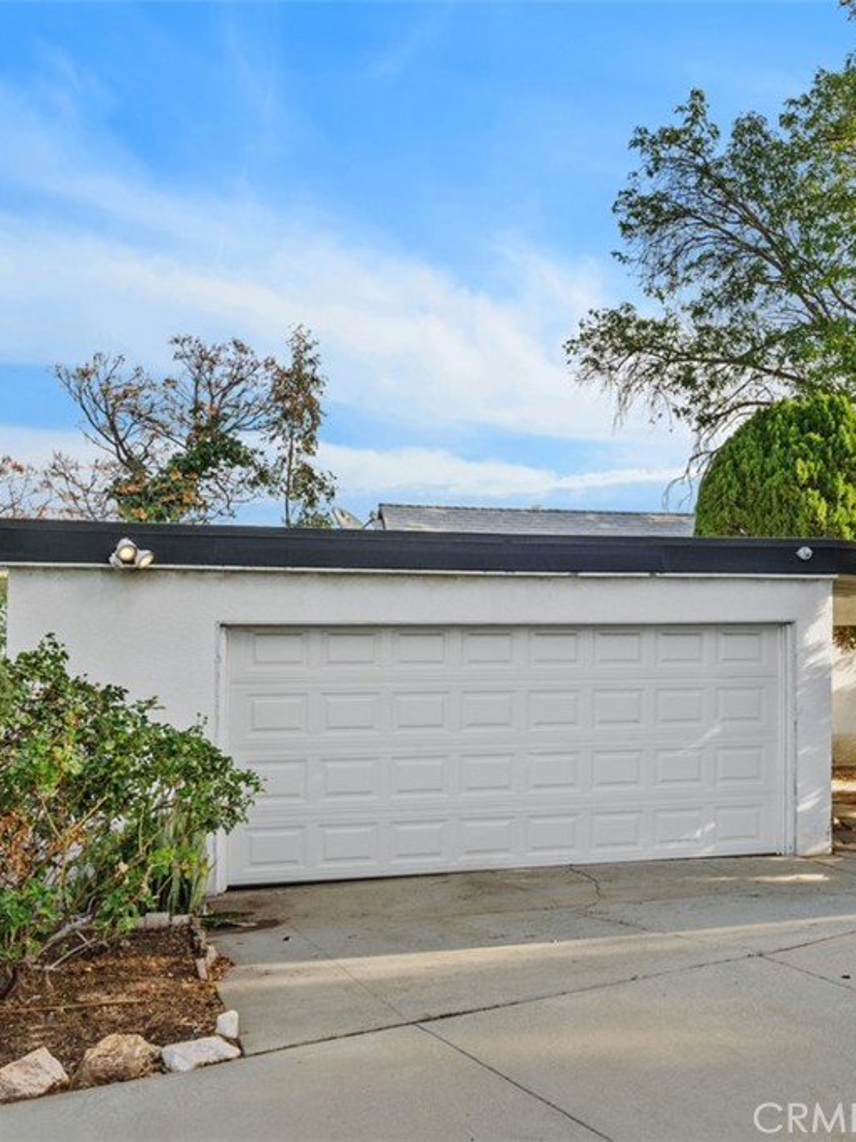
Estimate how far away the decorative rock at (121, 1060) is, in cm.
352.0
